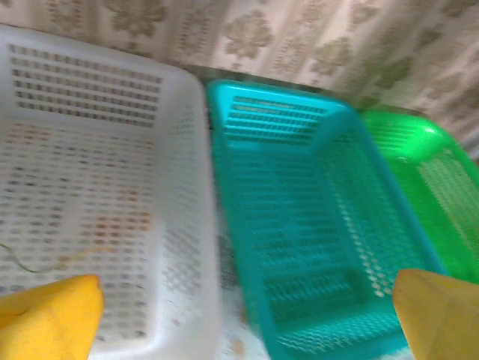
> Compared to the teal basket near (325, 228), is the white basket near (105, 166) down or up on screen?
Up.
> Hey, if I nudge the gripper 100 millimeters forward, are the fingertips going to end up past the teal basket near (325, 228)? Yes or no?
No.
> which way from the white basket near (105, 166) are the jaws in the image, right or left?
Right.
> The teal basket near (325, 228) is where the white basket near (105, 166) has to end up. Which way does it move, left or right?
Right.
> Would going 130 millimeters forward take the gripper's fingertips beyond the white basket near (105, 166)? Yes or no?
No.
